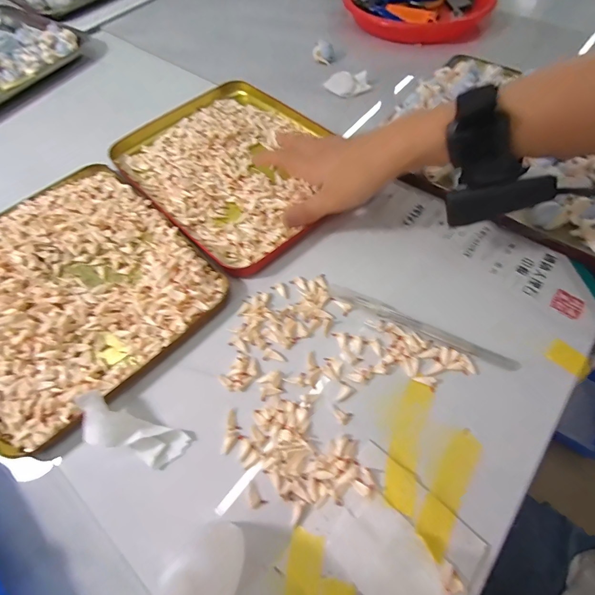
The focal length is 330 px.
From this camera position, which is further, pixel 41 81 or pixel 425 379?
pixel 41 81

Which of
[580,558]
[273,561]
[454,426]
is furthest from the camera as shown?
[580,558]

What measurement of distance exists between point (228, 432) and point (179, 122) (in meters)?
0.370

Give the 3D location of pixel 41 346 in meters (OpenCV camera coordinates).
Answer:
(-0.205, 0.039, 0.266)

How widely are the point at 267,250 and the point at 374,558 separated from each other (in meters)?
0.243

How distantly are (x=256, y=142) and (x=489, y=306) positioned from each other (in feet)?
0.998

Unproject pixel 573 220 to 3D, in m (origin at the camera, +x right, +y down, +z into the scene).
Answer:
(0.247, -0.069, 0.299)

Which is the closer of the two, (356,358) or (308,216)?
(356,358)

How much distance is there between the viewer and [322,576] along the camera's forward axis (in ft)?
0.643

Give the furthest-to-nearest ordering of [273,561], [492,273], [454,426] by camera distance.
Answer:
[492,273] > [454,426] > [273,561]

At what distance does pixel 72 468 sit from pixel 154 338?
10.3cm

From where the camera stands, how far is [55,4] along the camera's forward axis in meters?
0.563

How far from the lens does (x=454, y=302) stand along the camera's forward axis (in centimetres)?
28.8

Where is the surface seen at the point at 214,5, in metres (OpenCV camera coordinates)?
(-0.148, -0.517, 0.591)

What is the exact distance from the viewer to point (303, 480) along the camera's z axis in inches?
8.80

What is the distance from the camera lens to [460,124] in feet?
0.702

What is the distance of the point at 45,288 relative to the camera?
299 millimetres

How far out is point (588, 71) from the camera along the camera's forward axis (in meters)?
0.191

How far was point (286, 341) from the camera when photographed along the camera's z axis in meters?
0.273

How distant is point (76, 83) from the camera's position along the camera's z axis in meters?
0.483

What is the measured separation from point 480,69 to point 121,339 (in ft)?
1.635

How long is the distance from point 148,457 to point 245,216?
0.225m

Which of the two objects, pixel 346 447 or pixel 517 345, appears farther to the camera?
pixel 517 345
